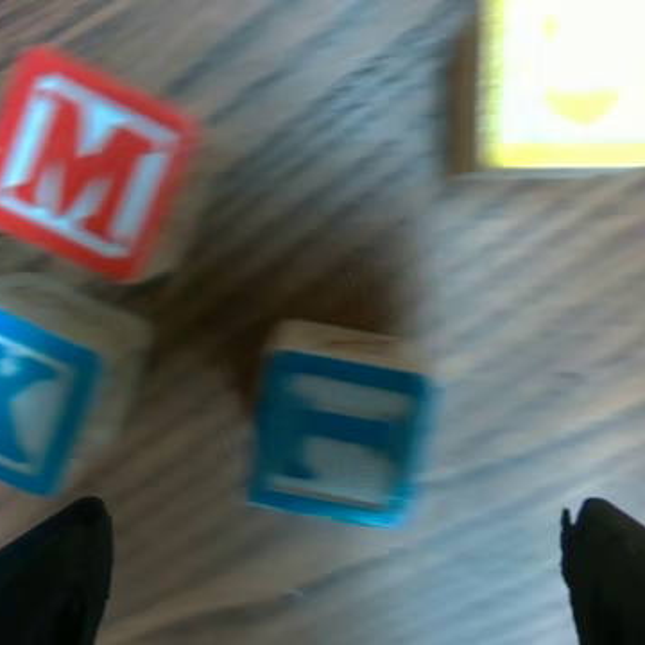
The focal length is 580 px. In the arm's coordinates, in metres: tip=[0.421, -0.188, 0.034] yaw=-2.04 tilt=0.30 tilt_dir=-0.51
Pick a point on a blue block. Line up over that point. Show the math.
Blue block: at (335, 430)
Going straight down, the gripper lands at: (328, 499)
Gap right in the image ≈ 0.001 m
Gap up in the image ≈ 0.014 m
Image right, in the arm's axes = (cos(yaw), sin(yaw)) = (cos(-2.04), sin(-2.04)) = (-0.452, -0.892)
Image up, in the arm's axes = (-sin(yaw), cos(yaw)) = (0.892, -0.452)
Move = gap right · image right + gap up · image up = 0.001 · (-0.452, -0.892) + 0.014 · (0.892, -0.452) = (0.012, -0.007) m
Goal = tip + move = (0.421, -0.188) + (0.012, -0.007) = (0.433, -0.195) m
Length of the move = √(0.012² + (-0.007)²) = 0.014 m
Lined up before the move (within 0.02 m)? 0.014 < 0.02, so yes
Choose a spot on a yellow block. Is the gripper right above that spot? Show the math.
Yellow block: at (583, 81)
Going straight down, the gripper lands at: (328, 499)
Gap right in the image ≈ 0.040 m
Gap up in the image ≈ 0.073 m
Image right, in the arm's axes = (cos(yaw), sin(yaw)) = (cos(-2.04), sin(-2.04)) = (-0.452, -0.892)
Image up, in the arm's axes = (-sin(yaw), cos(yaw)) = (0.892, -0.452)
Move = gap right · image right + gap up · image up = 0.040 · (-0.452, -0.892) + 0.073 · (0.892, -0.452) = (0.047, -0.069) m
Goal = tip + move = (0.421, -0.188) + (0.047, -0.069) = (0.468, -0.257) m
Length of the move = √(0.047² + (-0.069)²) = 0.083 m
Lined up (within 0.02 m)? 0.083 ≥ 0.02, so no
